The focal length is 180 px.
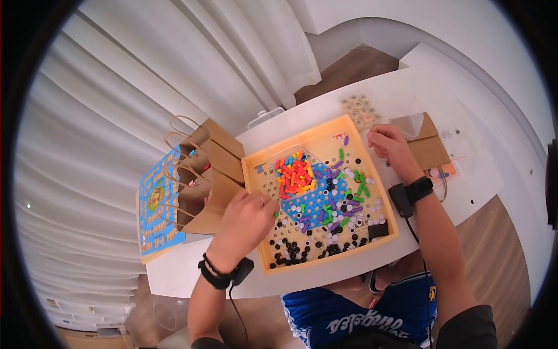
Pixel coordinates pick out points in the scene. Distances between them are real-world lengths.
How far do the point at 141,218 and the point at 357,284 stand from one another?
0.963m

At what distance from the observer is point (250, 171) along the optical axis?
18.96 inches

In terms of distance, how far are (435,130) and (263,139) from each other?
1.577 feet

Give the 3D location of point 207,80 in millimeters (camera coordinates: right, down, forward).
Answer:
(-354, -467, 651)

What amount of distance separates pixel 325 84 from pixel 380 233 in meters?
1.235

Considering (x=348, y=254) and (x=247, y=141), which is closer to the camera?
(x=348, y=254)

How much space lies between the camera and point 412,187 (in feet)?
0.932

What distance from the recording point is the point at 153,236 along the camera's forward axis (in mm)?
401

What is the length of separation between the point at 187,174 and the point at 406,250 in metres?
0.517

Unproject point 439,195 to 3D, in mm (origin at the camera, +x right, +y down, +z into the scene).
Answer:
(339, 24, 287)

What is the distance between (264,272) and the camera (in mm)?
353

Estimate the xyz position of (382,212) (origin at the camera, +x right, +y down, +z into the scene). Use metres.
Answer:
(0.200, 0.059, 0.333)

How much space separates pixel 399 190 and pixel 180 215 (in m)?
0.464

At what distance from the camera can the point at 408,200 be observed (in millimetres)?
292

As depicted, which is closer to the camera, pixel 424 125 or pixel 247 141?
pixel 424 125

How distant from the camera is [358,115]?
39.6 cm

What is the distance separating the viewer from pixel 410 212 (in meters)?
0.292

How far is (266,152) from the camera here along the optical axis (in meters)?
0.464

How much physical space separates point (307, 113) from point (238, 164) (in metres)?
0.235

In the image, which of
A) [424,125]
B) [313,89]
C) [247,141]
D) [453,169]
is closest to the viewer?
[453,169]

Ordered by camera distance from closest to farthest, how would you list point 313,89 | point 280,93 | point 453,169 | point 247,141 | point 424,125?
point 453,169 → point 424,125 → point 247,141 → point 280,93 → point 313,89

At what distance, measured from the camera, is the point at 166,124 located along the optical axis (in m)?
0.641

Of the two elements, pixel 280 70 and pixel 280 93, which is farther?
pixel 280 93
